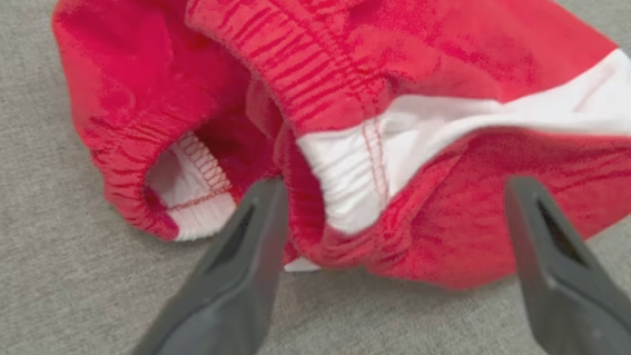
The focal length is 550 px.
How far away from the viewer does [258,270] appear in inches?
3.49

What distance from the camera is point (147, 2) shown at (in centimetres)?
17.3

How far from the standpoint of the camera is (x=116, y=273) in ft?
0.595

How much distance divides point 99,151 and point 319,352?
0.090m

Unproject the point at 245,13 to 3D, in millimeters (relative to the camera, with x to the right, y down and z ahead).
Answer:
(-15, -35, 119)

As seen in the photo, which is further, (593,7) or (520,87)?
(593,7)

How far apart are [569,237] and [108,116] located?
0.137 m

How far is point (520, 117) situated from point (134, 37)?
119 mm

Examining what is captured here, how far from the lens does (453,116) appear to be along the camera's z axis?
12.7cm

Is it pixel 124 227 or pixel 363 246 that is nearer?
pixel 363 246

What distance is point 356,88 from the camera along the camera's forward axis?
4.46 inches

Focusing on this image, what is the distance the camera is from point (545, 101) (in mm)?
140

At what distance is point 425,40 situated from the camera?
0.127 meters

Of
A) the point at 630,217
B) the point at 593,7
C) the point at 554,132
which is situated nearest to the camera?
the point at 554,132

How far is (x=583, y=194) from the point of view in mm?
147

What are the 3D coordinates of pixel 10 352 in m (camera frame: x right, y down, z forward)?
(-0.081, 0.046, 0.167)

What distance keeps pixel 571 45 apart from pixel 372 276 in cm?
10.0

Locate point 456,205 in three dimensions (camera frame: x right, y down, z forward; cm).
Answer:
(3.8, 0.8, 14.5)

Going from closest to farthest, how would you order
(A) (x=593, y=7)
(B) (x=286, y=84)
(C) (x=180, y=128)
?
(B) (x=286, y=84) < (C) (x=180, y=128) < (A) (x=593, y=7)

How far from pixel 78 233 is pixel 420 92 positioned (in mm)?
121

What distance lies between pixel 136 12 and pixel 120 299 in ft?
0.282

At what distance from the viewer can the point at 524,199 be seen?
0.092 m

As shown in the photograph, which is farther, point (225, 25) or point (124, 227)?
point (124, 227)
